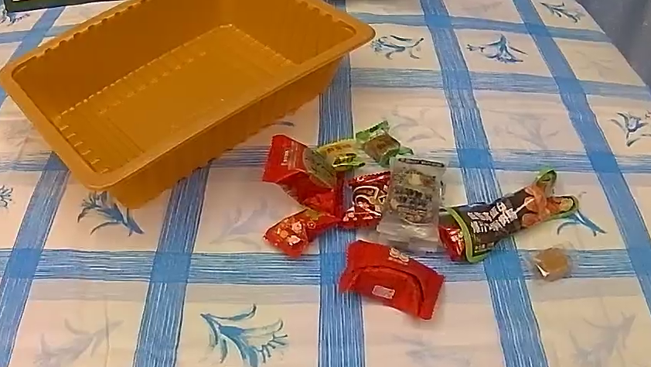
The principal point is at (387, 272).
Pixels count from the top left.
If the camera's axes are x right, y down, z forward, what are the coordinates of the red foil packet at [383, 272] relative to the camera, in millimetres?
(10, 20, 365)

